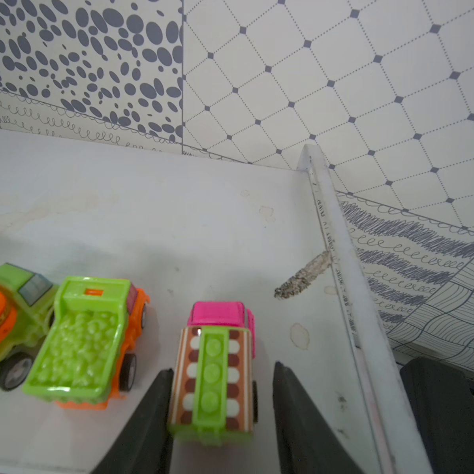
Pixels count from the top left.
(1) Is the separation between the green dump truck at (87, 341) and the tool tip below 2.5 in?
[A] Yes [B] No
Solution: A
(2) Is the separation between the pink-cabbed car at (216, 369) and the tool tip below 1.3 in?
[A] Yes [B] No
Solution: A
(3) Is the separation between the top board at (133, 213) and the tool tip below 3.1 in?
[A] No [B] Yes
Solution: A
